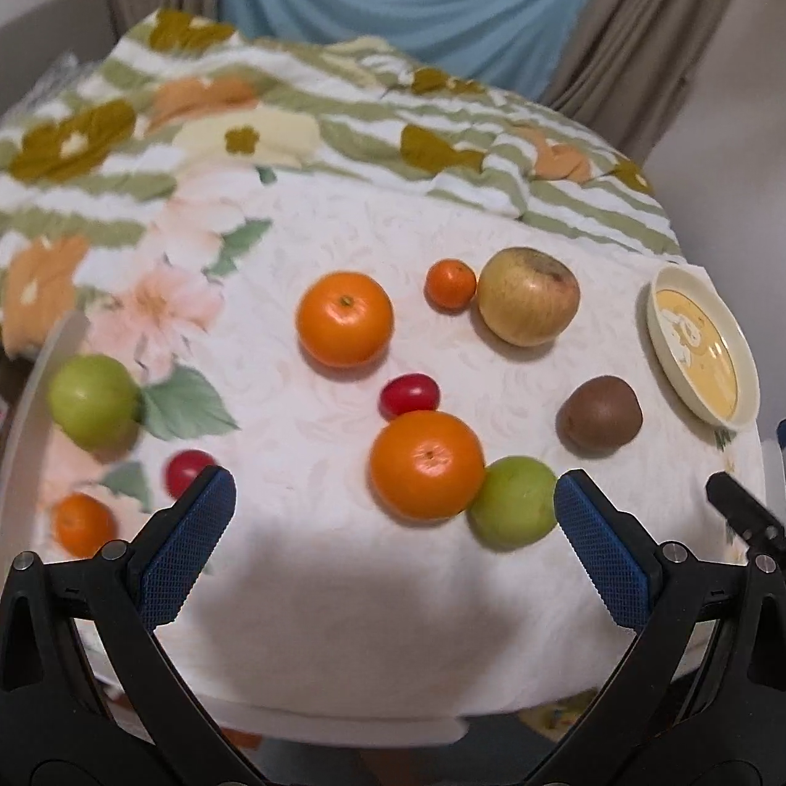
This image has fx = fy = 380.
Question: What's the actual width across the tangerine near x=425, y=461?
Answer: 2.2 inches

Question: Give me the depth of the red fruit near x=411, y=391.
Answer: 8.3 inches

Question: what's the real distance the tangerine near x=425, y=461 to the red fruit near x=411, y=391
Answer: 2.0 inches

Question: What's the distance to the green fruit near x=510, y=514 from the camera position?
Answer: 6.9 inches

